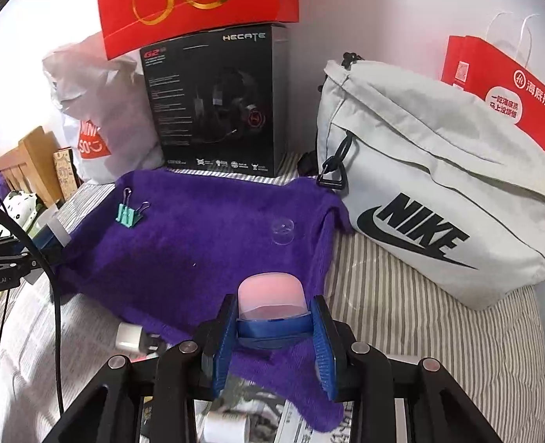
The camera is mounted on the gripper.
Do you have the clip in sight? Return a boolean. true
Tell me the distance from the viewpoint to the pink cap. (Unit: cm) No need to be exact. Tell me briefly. Around 11 centimetres.
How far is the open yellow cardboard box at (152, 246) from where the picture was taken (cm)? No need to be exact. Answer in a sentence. I can't find the open yellow cardboard box in this picture.
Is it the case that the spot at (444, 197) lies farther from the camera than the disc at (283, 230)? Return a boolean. false
